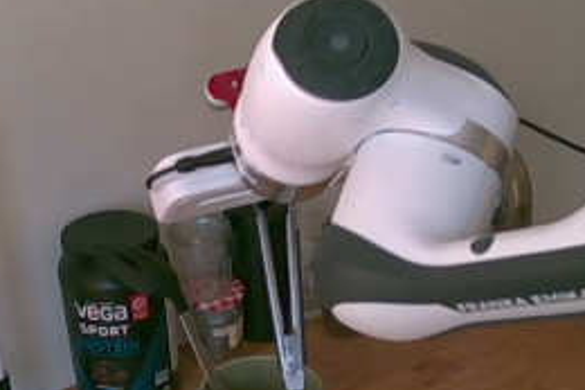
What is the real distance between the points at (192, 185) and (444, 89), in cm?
21.0
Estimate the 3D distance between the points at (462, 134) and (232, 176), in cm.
18.6
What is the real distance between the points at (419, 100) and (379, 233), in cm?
8.1
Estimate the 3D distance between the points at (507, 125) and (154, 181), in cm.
25.1
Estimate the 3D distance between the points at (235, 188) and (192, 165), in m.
0.041
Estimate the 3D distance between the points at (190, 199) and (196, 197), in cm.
0.5
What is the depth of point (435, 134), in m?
0.531
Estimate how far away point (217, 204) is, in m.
0.701
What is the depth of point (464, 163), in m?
0.534
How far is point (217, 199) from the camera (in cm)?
69.3
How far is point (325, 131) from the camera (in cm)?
50.6
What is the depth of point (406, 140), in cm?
53.8
